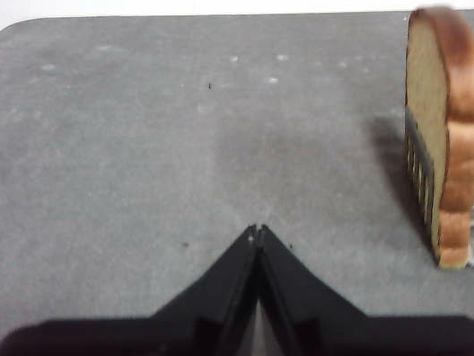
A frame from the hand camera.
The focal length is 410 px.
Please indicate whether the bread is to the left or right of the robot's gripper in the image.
right
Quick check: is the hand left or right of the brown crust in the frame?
left
